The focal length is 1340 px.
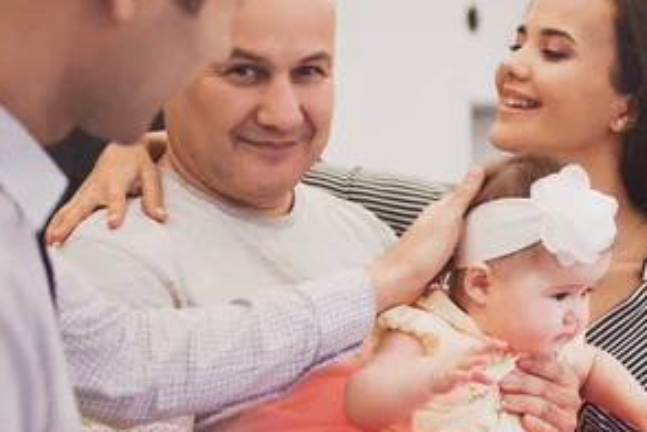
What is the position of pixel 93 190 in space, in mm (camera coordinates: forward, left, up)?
(1813, 310, 34)

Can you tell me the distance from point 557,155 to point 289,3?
2.05ft

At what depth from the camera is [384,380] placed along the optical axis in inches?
59.5

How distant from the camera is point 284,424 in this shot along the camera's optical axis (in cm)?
163

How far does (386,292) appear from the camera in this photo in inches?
58.7

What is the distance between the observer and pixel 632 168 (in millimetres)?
2174

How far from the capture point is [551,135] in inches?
83.0

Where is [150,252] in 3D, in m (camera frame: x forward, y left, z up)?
(1.64, 0.21, -0.04)

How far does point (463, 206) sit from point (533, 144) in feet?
1.74

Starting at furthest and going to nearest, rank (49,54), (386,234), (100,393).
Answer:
(386,234) > (100,393) > (49,54)

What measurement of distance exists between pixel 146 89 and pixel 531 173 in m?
0.82

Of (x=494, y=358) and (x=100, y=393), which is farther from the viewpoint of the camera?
(x=494, y=358)

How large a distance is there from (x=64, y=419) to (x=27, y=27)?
0.26 meters

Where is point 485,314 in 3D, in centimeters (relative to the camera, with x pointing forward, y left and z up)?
(162, -19, -12)

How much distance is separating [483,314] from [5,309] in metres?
0.92

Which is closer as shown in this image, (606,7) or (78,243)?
(78,243)

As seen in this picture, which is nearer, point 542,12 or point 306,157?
point 306,157

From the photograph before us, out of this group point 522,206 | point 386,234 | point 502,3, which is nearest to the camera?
point 522,206

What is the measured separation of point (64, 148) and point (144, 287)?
2341 mm

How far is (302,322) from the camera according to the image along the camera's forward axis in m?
1.27

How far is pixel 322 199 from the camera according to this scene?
1925 millimetres

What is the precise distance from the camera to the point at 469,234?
1.62 metres

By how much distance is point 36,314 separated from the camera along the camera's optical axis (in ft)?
2.74
